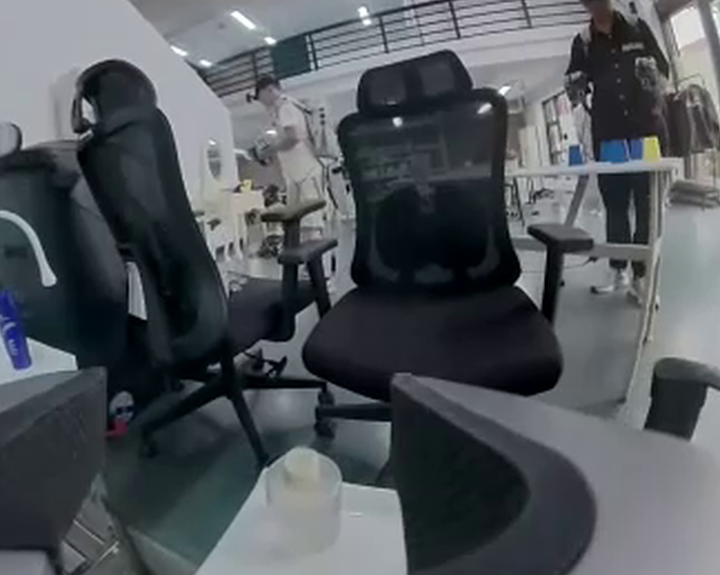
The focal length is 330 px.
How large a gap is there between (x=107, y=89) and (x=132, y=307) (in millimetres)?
588

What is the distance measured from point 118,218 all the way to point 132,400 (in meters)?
0.767

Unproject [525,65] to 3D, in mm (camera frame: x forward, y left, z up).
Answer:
(4858, -2962, 3358)

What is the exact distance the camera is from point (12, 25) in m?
0.963

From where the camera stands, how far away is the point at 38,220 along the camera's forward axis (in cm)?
68.2

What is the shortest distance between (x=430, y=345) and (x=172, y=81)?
374.0 centimetres

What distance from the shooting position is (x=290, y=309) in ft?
3.092

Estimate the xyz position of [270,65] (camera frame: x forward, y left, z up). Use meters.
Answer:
(5.308, 1.469, 4.190)

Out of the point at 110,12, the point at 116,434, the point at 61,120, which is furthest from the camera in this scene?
the point at 110,12

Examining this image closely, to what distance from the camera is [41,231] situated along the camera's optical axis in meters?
0.694

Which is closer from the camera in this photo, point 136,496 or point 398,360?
point 398,360

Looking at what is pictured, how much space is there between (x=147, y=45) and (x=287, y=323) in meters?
3.443

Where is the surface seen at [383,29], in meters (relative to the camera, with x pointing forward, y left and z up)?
(5.028, -0.725, 4.423)

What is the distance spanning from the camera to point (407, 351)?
706mm

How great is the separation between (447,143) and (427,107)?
0.418 feet

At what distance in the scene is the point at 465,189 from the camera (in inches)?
38.96

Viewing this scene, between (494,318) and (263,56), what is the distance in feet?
21.561

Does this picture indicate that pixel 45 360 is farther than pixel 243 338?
No

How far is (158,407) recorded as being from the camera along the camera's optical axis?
1167 mm

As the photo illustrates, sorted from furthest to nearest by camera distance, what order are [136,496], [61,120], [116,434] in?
[61,120] > [116,434] > [136,496]

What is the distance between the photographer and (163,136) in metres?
0.537

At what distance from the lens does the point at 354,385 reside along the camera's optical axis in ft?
2.244

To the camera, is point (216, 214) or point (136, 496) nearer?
point (136, 496)
